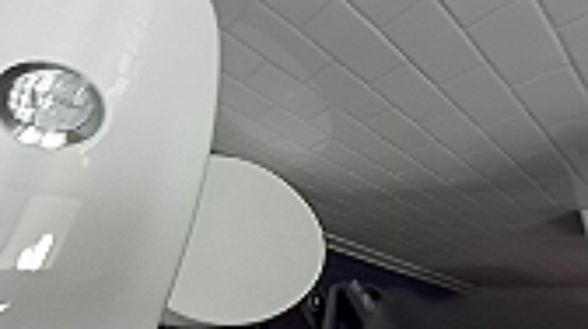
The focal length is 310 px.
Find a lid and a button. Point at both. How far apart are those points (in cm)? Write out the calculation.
Lid: pixel (250, 246), depth ≈ 72.0 cm
Button: pixel (50, 103), depth ≈ 19.9 cm
Difference in the image plane ≈ 22.3 cm
Depth difference = 72.0 - 19.9 = 52.1 cm
Distance = √(difference in the image plane² + depth difference²) = √(22.3² + 52.1²) = 56.7 cm
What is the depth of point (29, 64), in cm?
19.4
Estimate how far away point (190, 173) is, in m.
0.25
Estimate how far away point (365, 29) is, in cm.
42.6
